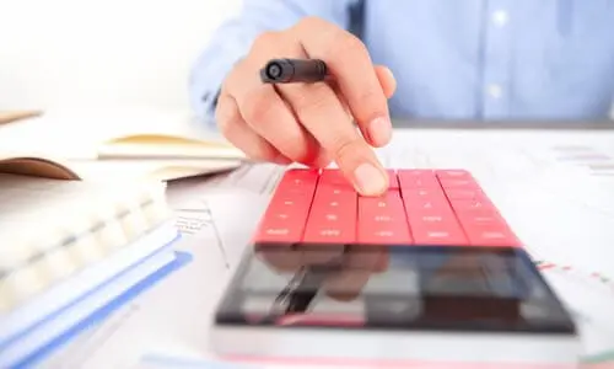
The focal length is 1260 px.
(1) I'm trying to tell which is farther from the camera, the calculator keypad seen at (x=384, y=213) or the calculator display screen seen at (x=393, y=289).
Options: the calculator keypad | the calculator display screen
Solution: the calculator keypad
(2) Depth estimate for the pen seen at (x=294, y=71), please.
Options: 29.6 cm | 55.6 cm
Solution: 55.6 cm
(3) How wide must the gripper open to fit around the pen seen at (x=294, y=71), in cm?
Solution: 1.0 cm
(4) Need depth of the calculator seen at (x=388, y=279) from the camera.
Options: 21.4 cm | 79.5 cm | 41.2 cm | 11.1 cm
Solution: 41.2 cm
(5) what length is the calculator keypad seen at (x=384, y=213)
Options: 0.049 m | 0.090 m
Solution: 0.090 m
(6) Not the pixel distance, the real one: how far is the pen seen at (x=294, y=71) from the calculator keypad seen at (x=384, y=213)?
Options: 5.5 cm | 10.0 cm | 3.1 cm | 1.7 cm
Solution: 10.0 cm
